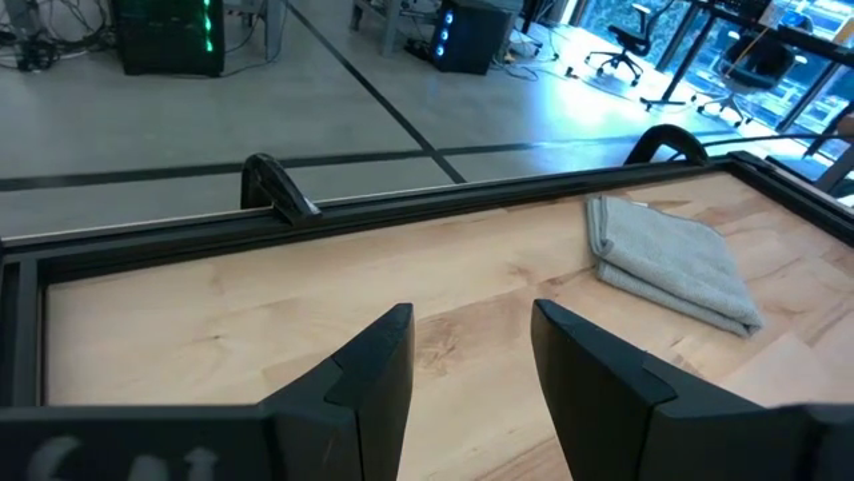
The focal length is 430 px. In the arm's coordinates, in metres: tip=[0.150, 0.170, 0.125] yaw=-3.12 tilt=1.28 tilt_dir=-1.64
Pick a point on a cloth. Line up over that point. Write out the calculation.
Cloth: pixel (662, 254)
Where the gripper would land: below the picture
Error right in the picture ~ 0.248 m
Error up in the picture ~ 0.243 m
Picture right, in the arm's axes = (cos(yaw), sin(yaw)) = (cos(-3.12), sin(-3.12)) = (-1.000, -0.022)
Picture up, in the arm's axes = (-sin(yaw), cos(yaw)) = (0.022, -1.000)
Move = error right * picture right + error up * picture up = 0.248 * (-1.000, -0.022) + 0.243 * (0.022, -1.000) = (-0.243, -0.248) m
Goal = tip + move = (0.150, 0.170) + (-0.243, -0.248) = (-0.093, -0.078) m
Distance to move = sqrt((-0.243)**2 + (-0.248)**2) = 0.347 m
Lined up to begin with (within 0.02 m)? 0.347 >= 0.02, so no
